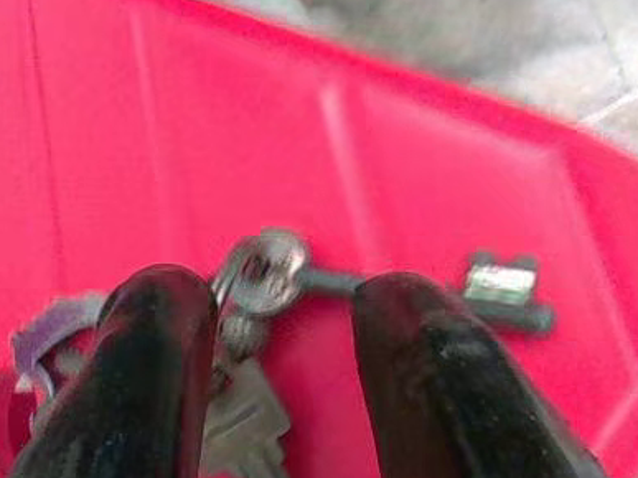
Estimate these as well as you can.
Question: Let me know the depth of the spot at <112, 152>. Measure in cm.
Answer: Approximately 16.1 centimetres.

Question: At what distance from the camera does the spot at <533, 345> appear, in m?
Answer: Approximately 0.109 metres.

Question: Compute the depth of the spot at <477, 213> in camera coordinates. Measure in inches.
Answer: Approximately 4.7 inches.

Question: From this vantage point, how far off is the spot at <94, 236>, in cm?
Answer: Approximately 15.8 centimetres.

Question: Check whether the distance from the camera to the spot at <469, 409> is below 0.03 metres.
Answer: No.

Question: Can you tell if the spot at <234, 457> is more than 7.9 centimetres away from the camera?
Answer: Yes.

